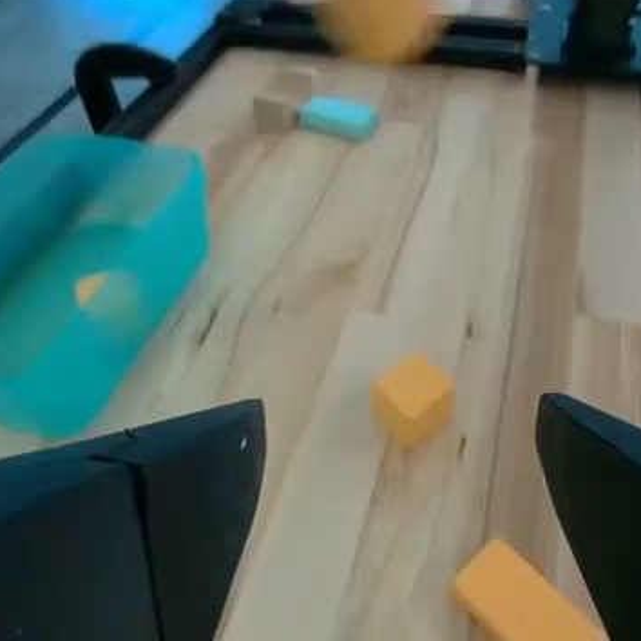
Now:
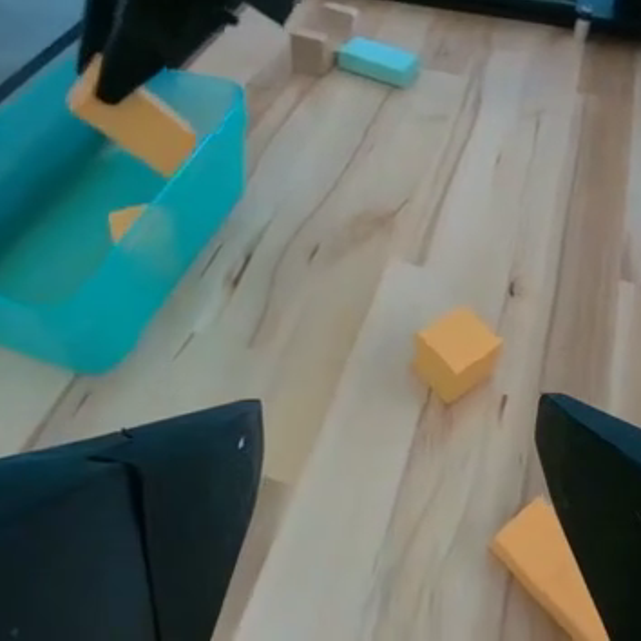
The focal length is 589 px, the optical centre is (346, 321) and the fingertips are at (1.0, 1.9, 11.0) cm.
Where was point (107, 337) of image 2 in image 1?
[74, 403]
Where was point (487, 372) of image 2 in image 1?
[447, 413]
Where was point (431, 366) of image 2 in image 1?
[389, 412]
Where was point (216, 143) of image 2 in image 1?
[176, 208]
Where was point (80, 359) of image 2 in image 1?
[48, 425]
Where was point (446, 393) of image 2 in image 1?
[405, 437]
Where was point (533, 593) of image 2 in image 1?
[497, 636]
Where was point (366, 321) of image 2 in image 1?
[328, 371]
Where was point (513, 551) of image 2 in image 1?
[472, 596]
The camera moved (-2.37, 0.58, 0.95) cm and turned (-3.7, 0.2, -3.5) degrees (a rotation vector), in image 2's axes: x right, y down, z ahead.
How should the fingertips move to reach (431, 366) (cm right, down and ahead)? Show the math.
Same point in image 1: (389, 412)
Lens distortion: small
Without the rotation = (389, 412) rotated by (3.7, -0.2, 3.5) degrees = (382, 376)
Parallax in x = 382 - 431 = -49 px
Pixels from centre = 382 - 346 = 36 px
Depth = (focal length × move right - pixels from centre × move ahead) / parallax = (589 × (-2.37) - 36 × 0.95) / (-49) = (-1395.93 - 34.2) / (-49) = -1430.13 / (-49) = 29.2 cm
Right of the camera = (x - centre x) × depth / focal length = (431 - 346) × 29.2 / 589 = 4.2 cm
Down from the camera = (y - centre y) × depth / focal length = (366 - 321) × 29.2 / 589 = 2.2 cm
Offset = (right, down, depth) - fingertips = (4.2, 2.2, 29.2) - (1.0, 1.9, 11.0) = (3.2, 0.3, 18.2) cm
Is that point where the fingertips would close? no
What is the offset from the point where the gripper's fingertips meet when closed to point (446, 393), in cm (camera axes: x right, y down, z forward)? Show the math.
Same point in image 1: (405, 437)
Lens distortion: small
Without the rotation = (405, 437) rotated by (3.7, -0.2, 3.5) degrees = (396, 401)
Parallax in x = 396 - 446 = -50 px
Pixels from centre = 396 - 346 = 50 px
Depth = (focal length × move right - pixels from centre × move ahead) / parallax = (589 × (-2.37) - 50 × 0.95) / (-50) = (-1395.93 - 47.5) / (-50) = -1443.43 / (-50) = 28.9 cm
Right of the camera = (x - centre x) × depth / focal length = (446 - 346) × 28.9 / 589 = 4.9 cm
Down from the camera = (y - centre y) × depth / focal length = (393 - 321) × 28.9 / 589 = 3.5 cm
Offset = (right, down, depth) - fingertips = (4.9, 3.5, 28.9) - (1.0, 1.9, 11.0) = (3.9, 1.6, 17.9) cm
Is that point where the fingertips would close? no
